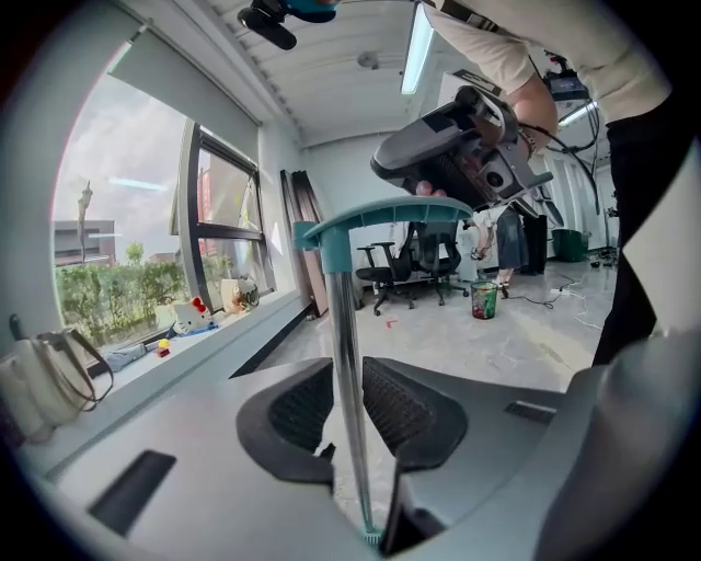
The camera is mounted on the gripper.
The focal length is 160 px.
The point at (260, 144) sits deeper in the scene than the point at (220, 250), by 1.3 feet.
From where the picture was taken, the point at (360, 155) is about 8.1 feet away.
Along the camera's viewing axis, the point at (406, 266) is 5.7 feet out.
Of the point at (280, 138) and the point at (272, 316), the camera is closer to the point at (272, 316).
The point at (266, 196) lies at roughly 5.6 feet from the camera.
